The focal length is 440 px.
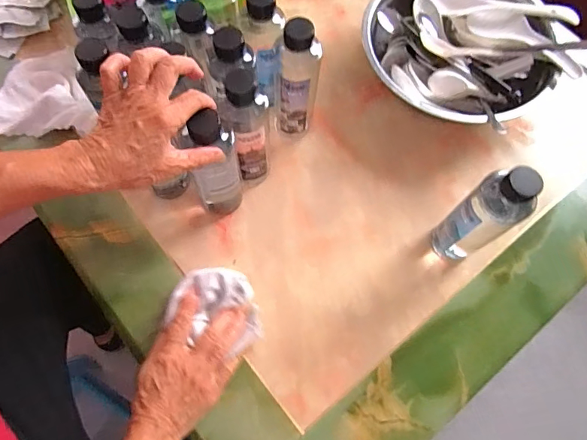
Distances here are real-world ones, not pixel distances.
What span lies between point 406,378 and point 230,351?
200 mm

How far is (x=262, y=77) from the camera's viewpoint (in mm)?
538

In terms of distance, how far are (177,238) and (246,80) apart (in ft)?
0.742

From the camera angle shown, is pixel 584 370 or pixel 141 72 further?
pixel 584 370

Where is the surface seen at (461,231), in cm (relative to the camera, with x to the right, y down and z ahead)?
(18.2, 1.3, 48.1)

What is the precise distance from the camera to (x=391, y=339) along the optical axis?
1.681 feet

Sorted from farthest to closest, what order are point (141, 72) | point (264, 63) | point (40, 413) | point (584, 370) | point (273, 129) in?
point (584, 370) > point (273, 129) > point (264, 63) > point (40, 413) > point (141, 72)

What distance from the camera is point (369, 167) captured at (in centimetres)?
59.4

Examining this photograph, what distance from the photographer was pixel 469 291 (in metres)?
0.536

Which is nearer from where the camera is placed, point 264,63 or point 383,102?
point 264,63

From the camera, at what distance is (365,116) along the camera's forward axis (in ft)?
2.056

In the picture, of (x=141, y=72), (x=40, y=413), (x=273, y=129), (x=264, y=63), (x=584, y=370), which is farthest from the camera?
(x=584, y=370)

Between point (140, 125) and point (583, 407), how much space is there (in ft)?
3.682

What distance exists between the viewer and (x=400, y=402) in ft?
1.602

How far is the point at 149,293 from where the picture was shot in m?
0.523

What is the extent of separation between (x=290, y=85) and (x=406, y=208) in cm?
21.5

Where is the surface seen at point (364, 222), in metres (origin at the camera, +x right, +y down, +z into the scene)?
(0.090, 0.003, 0.562)

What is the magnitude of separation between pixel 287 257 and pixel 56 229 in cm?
29.6

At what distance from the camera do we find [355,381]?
49.4cm

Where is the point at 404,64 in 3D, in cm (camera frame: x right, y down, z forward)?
(15.3, -21.5, 61.0)

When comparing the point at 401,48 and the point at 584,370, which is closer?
the point at 401,48

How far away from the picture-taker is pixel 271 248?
54.6 centimetres

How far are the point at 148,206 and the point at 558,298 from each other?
0.517 metres
